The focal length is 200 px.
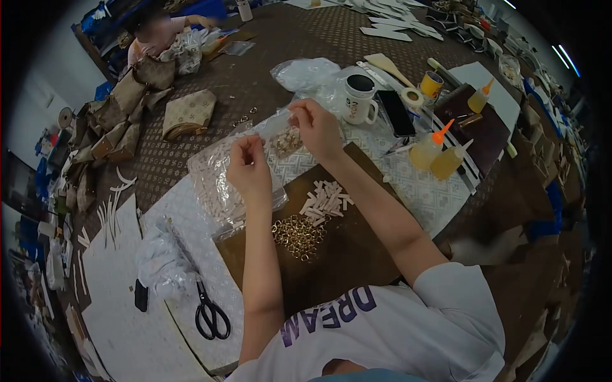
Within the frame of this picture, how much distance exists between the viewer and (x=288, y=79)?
0.58 metres

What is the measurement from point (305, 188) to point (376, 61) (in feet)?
2.11

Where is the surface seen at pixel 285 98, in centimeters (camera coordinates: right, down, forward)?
(-5.2, -33.0, 59.4)

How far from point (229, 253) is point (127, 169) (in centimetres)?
62.6

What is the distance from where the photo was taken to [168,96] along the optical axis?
703mm

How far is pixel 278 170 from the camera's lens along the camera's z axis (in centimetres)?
51.4

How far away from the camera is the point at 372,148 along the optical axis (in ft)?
1.68

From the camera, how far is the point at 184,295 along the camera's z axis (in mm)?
417

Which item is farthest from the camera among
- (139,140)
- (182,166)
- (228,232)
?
(139,140)

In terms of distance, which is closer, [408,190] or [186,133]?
[408,190]

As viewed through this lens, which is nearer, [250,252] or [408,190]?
[250,252]

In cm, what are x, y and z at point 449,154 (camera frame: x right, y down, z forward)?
(39.2, -11.3, 40.3)

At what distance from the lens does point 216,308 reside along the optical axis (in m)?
0.40

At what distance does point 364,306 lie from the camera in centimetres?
24.4

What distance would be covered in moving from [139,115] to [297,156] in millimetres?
802

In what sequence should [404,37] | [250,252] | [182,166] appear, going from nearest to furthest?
[250,252] < [182,166] < [404,37]

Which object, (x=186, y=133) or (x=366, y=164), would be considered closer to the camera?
(x=366, y=164)

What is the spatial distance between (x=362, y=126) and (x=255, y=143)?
35.8 centimetres

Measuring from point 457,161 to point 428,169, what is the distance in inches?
3.95

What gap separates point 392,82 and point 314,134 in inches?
21.28

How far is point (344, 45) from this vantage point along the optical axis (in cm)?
69.6

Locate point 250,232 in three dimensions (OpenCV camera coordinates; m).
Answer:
(-0.089, 0.063, 0.336)

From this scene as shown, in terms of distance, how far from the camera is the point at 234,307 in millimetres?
411
